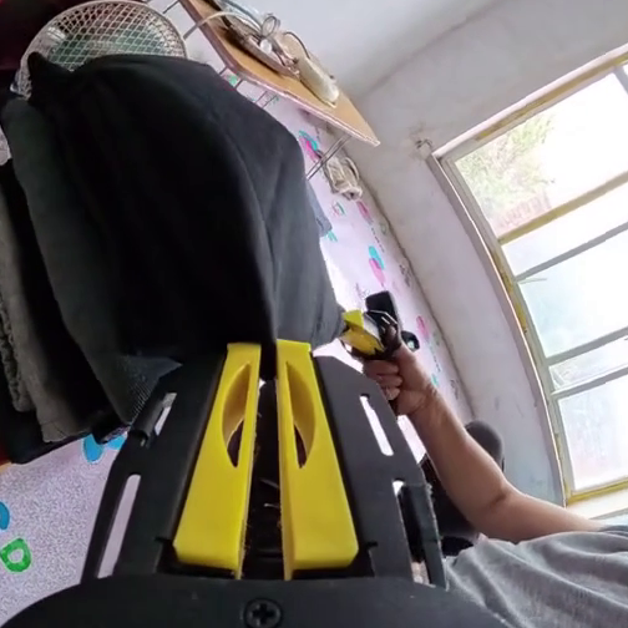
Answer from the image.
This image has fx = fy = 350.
The Euclidean distance from the surface at 345,439 to the surface at 484,141 measures eight feet.
The camera is separated from the surface at 447,118 by six feet.
The estimated depth of the surface at 484,141 from the camera is six feet.
Of the surface at 411,173 and the surface at 47,282, the lower depth value goes to the surface at 47,282.
